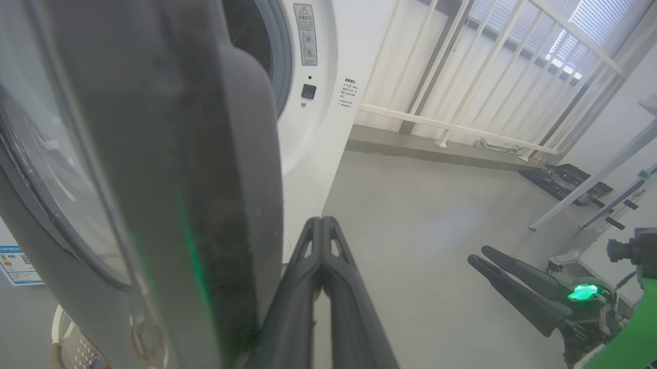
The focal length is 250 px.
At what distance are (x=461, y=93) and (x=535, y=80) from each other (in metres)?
0.55

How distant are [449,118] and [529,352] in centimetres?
131.2

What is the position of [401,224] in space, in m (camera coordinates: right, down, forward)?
(0.297, 0.185, 1.018)

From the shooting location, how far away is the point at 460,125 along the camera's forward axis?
167.4 cm

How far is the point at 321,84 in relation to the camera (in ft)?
1.36

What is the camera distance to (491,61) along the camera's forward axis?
1.44 metres

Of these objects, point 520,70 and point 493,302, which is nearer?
point 493,302

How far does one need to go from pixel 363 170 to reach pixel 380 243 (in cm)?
50.2

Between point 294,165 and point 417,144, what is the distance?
1.34 meters

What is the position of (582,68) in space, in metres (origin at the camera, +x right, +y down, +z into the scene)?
(1.753, -0.755, 1.660)

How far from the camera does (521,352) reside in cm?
65.4

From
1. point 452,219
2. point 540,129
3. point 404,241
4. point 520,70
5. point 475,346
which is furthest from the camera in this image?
point 540,129

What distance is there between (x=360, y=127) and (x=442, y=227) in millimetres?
768

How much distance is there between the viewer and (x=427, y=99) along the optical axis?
1.51 meters

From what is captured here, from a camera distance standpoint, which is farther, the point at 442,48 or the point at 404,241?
the point at 442,48

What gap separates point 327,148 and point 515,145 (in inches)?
79.20

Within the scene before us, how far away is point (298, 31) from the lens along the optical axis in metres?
0.36

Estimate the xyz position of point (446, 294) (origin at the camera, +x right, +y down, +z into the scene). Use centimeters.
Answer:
(36.2, 35.4, 76.5)

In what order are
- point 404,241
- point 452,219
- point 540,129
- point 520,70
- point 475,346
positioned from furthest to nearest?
point 540,129
point 520,70
point 452,219
point 404,241
point 475,346

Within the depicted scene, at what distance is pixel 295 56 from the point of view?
37.7 cm

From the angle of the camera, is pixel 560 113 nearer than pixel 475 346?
No

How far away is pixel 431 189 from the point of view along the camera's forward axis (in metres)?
1.33

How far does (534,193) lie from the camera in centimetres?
171.9
